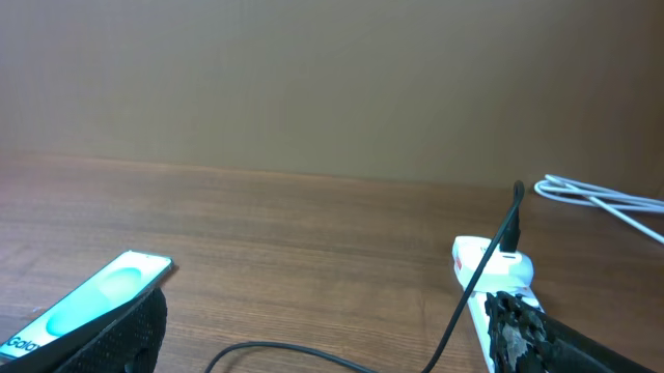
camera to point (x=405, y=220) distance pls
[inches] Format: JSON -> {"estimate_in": 19.8}
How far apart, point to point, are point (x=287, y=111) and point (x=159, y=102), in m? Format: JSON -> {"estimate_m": 0.243}
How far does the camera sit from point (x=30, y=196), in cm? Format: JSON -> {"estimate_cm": 52.7}
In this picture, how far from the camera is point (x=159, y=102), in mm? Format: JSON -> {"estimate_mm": 620}
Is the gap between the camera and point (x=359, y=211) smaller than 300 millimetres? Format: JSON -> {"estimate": false}
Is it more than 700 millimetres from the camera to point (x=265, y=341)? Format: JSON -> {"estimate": false}
